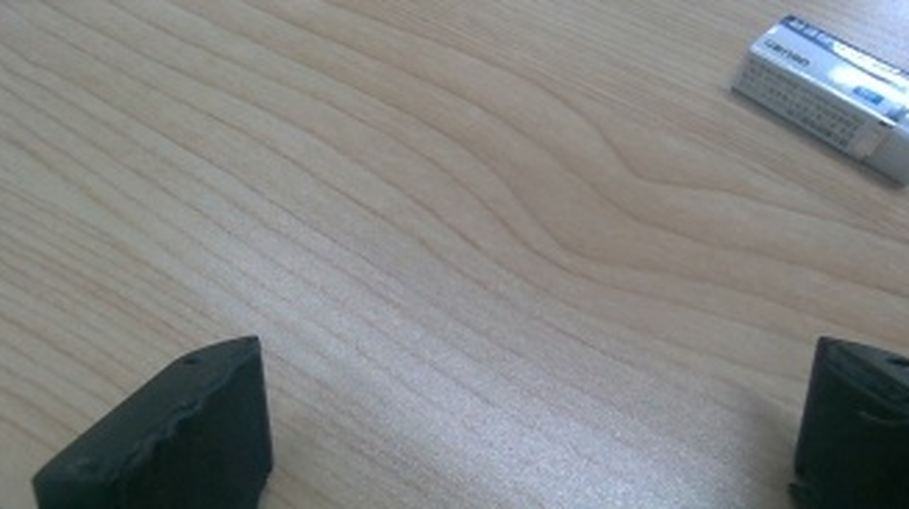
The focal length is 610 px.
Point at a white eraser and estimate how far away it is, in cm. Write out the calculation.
Position in the image: (863, 104)
Edges: (828, 143), (872, 56)
Apparent size = √((872 - 828)² + (143 - 56)²) = 97 px
Physical size ≈ 2.0 cm
Distance = focal length × physical size / apparent size = 610 × 2.0 / 97 = 12.6 cm
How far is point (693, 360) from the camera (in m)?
0.108
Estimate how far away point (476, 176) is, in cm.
12.8
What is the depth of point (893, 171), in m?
0.126
